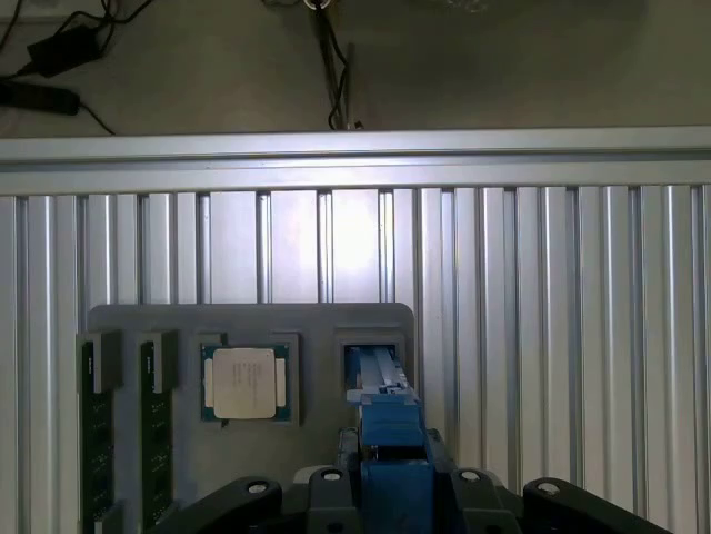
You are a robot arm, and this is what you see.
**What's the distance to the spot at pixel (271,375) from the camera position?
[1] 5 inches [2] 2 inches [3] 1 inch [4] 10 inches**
4

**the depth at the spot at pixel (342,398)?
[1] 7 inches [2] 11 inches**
2

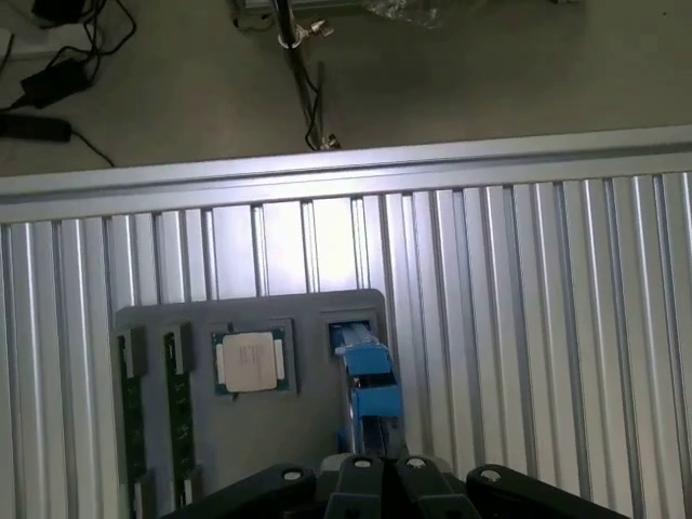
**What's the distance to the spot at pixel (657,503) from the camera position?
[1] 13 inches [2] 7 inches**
1

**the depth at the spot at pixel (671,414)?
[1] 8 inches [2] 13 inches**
2

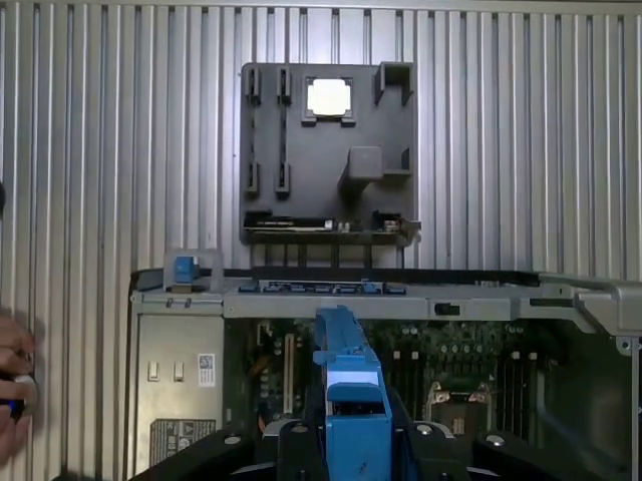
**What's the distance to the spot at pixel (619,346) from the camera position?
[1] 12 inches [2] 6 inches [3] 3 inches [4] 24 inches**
1

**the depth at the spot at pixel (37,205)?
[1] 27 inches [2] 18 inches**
2

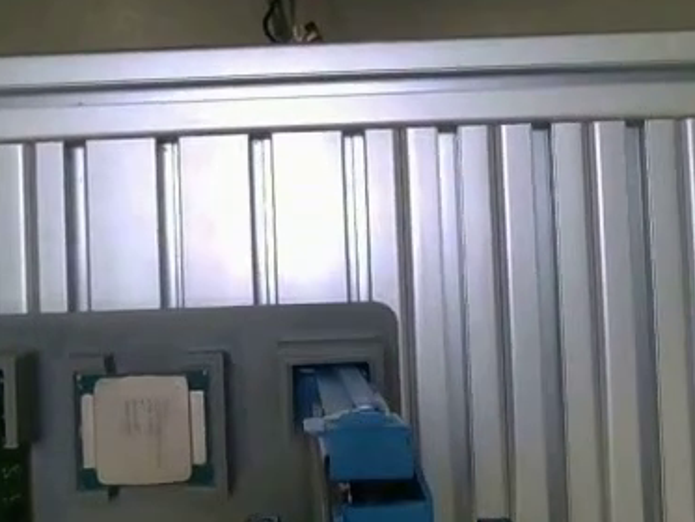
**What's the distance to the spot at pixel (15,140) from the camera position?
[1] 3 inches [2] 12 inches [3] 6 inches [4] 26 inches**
2

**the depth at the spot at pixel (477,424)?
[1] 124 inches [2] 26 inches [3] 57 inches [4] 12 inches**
4

